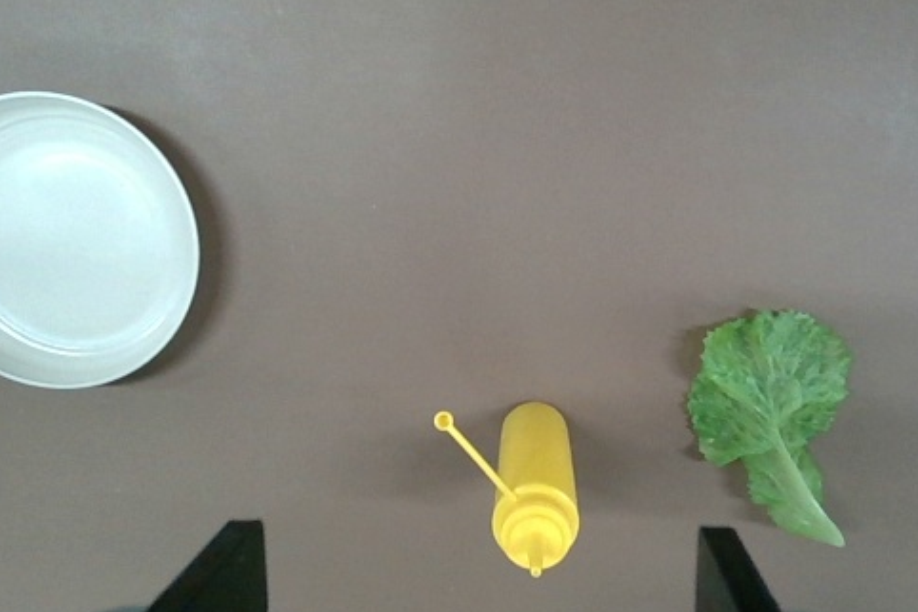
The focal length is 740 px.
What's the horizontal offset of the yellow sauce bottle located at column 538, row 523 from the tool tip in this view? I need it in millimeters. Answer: 14 millimeters to the right, approximately.
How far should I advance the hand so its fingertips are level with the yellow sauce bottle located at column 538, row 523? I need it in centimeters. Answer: About 21.3 centimeters along the axis.
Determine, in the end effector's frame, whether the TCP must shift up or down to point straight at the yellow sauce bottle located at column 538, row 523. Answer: It's down.
